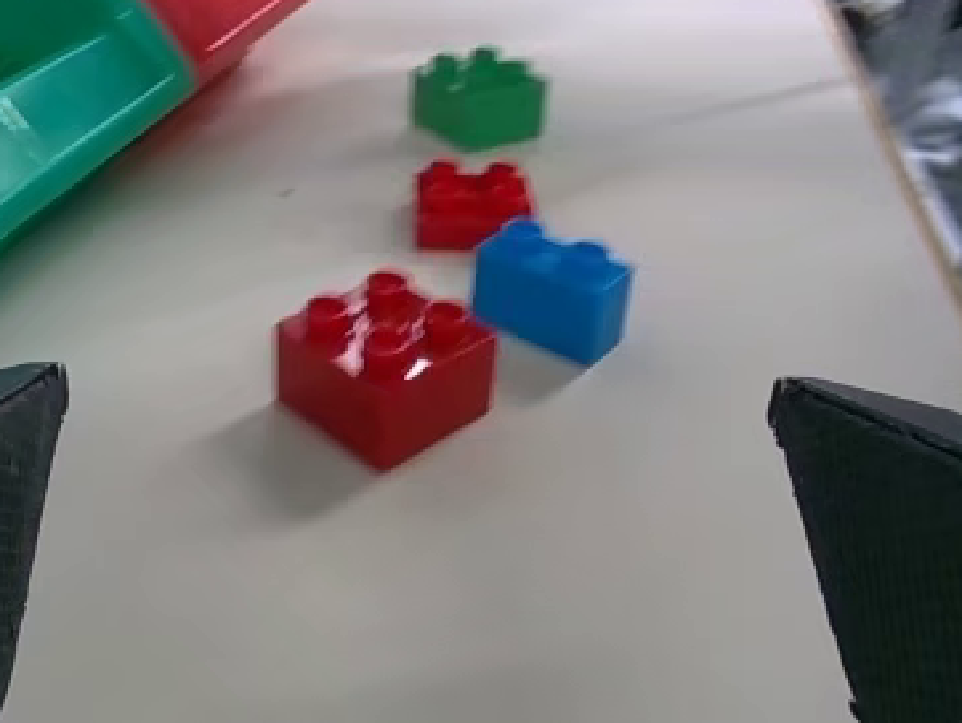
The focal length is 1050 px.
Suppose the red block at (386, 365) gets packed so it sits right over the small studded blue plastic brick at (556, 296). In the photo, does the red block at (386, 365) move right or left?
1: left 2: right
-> 2
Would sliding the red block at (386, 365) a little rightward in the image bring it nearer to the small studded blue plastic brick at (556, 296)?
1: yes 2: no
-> 1
